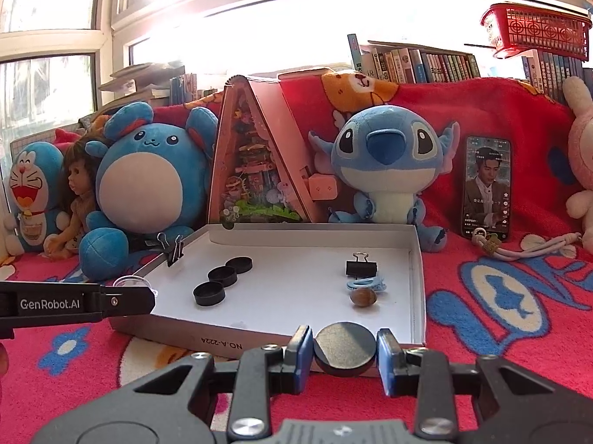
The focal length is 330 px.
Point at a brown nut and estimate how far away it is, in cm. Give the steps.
Position in the image: (362, 297)
Edges: (350, 297), (376, 297)
Size in pixels = 376 − 350 = 26 px
Physical size ≈ 2.5 cm
Depth = focal length × physical size ÷ size in pixels = 330 × 2.5 ÷ 26 = 31.7 cm
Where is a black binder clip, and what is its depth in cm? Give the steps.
Position in the image: (359, 267)
Edges: (346, 265), (377, 265)
Size in pixels = 377 − 346 = 31 px
Physical size ≈ 3.4 cm
Depth = focal length × physical size ÷ size in pixels = 330 × 3.4 ÷ 31 = 36.2 cm
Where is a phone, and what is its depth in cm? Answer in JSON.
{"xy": [486, 188], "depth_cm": 45.4}
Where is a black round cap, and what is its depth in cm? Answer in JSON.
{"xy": [345, 349], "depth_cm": 12.9}
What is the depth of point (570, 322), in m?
0.255
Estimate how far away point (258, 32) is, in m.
0.640
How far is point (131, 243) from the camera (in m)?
0.454
